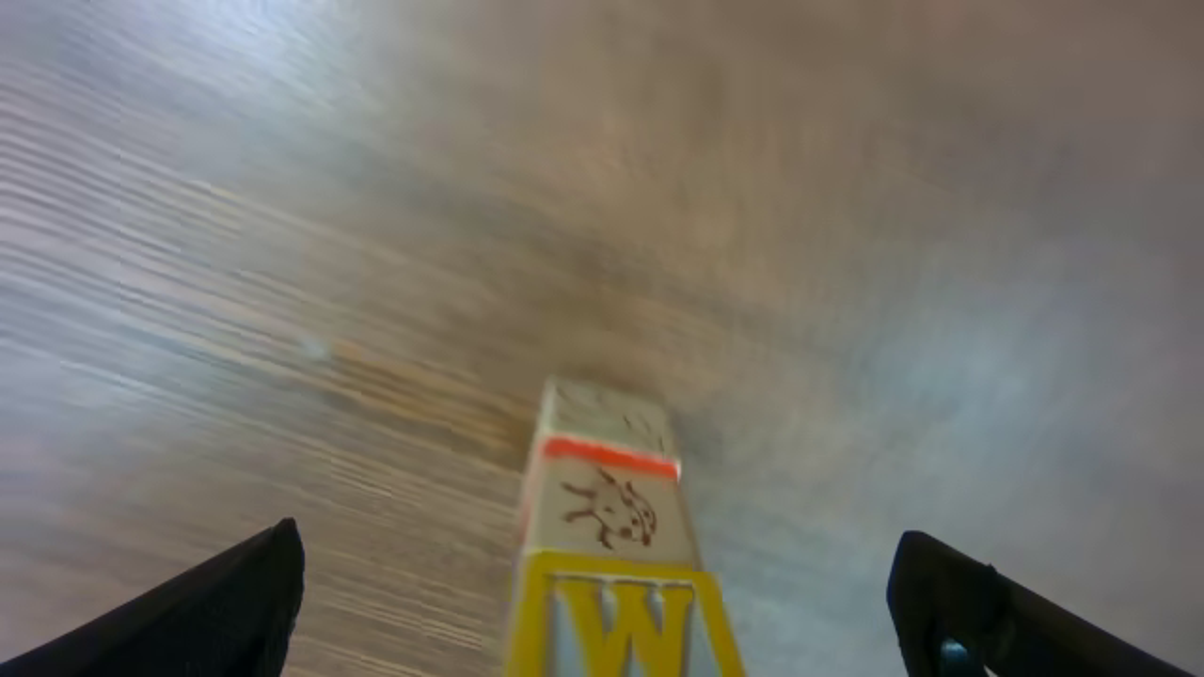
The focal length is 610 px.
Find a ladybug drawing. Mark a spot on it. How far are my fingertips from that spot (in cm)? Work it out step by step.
Where the fingertips would meet: at (595, 560), depth ≈ 9.5 cm
Ladybug drawing: at (621, 508), depth ≈ 11.5 cm
Forward = object depth - fingertip depth = 11.5 - 9.5 = 2.0 cm
Right of the fingertips ≈ 0.5 cm
Down from the fingertips ≈ -0.2 cm
Distance = √(forward² + right² + down²) = √(2.0² + 0.5² + (-0.2)²) = 2.1 cm
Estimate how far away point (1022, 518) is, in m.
0.17
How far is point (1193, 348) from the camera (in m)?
0.15
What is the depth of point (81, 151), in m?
0.13
